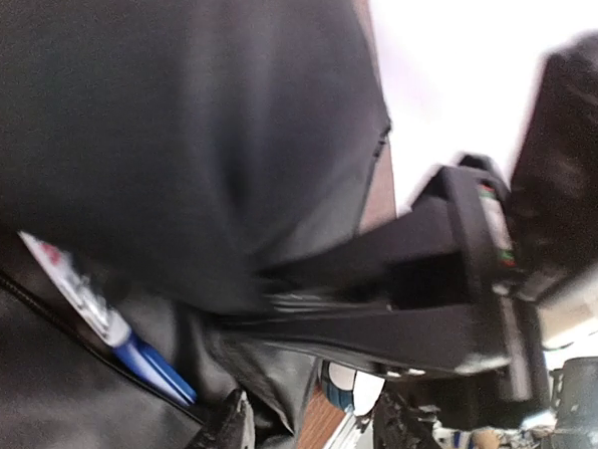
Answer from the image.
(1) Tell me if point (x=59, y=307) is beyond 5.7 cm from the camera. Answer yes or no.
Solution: yes
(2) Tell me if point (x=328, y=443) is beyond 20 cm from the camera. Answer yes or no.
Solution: yes
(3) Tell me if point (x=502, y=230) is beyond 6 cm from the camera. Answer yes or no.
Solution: yes
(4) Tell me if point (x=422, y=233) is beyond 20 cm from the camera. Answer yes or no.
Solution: no
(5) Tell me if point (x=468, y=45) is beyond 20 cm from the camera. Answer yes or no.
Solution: yes
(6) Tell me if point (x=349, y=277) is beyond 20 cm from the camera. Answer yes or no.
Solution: no
